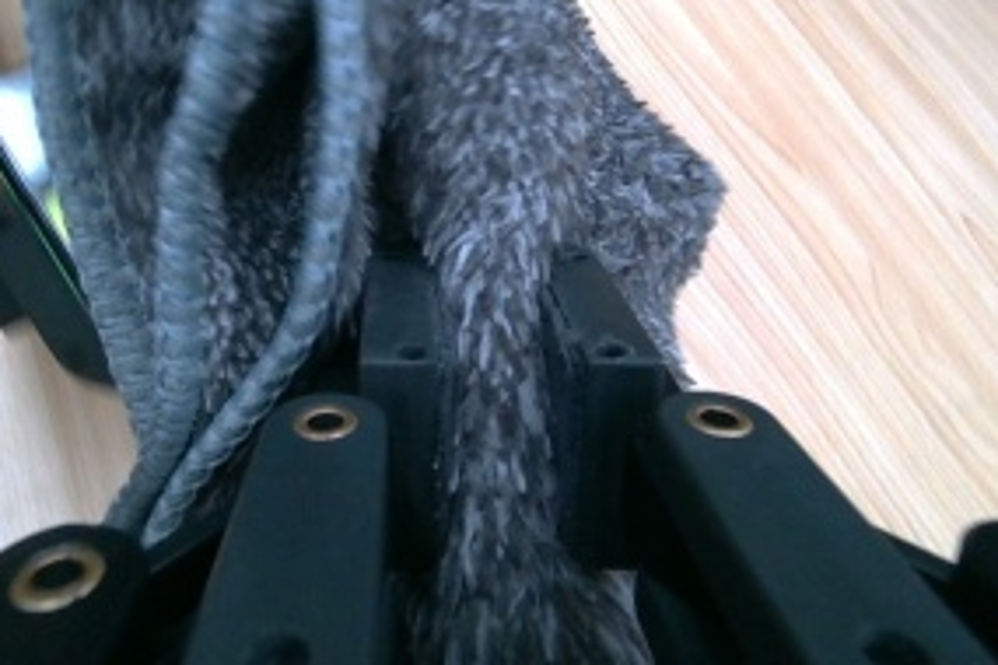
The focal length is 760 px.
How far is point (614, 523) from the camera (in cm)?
7.8
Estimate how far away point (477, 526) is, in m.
0.078
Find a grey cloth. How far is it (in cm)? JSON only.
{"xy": [320, 68], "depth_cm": 8.4}
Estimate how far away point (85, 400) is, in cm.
18.8
